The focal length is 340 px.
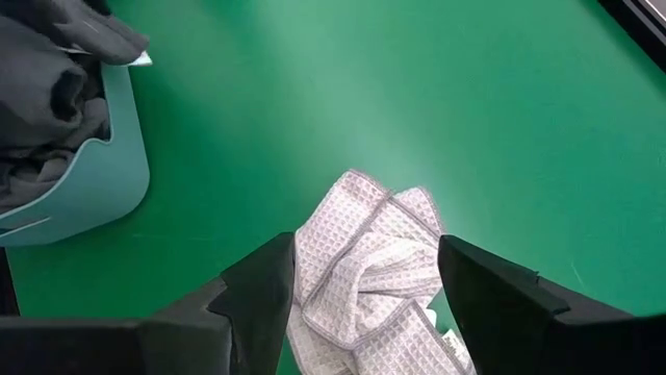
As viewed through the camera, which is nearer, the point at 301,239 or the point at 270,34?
the point at 301,239

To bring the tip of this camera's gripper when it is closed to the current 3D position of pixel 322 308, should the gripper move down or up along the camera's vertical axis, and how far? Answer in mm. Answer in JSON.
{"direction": "down", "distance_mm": 79}

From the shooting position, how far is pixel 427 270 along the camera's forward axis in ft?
0.981

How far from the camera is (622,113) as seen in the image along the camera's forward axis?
13.71 inches

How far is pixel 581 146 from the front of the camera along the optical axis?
1.125 ft

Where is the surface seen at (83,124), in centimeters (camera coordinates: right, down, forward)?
(-22.0, -5.7, 29.2)

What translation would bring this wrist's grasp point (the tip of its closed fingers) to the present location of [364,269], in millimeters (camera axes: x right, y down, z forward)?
(11, 44, 159)

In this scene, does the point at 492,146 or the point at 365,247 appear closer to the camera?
the point at 365,247

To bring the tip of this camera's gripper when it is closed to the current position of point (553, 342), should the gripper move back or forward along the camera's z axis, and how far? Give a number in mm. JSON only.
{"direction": "back", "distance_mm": 50}

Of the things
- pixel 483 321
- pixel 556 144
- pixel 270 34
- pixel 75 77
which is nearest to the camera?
pixel 483 321

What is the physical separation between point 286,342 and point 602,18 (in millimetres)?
488

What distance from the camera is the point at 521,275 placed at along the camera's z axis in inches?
3.00

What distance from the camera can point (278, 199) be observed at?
35.6 centimetres

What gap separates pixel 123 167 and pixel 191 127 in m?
0.093

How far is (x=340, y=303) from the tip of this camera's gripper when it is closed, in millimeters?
173

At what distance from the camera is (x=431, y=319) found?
0.304m

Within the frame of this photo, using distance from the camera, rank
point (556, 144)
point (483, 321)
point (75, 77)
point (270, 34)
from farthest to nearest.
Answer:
point (270, 34), point (556, 144), point (75, 77), point (483, 321)

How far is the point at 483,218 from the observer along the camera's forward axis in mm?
333

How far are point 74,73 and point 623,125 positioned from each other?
513 millimetres

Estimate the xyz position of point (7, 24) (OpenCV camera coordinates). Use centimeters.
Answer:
(-23.3, -11.7, 23.9)

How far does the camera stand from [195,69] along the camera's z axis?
409mm

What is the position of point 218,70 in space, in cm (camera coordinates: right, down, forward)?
(-14.3, -14.4, 40.6)

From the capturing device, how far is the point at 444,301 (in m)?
0.315

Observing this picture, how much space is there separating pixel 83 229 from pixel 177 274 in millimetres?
101

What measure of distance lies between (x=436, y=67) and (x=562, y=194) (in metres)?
0.187

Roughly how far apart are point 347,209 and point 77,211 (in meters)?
0.235
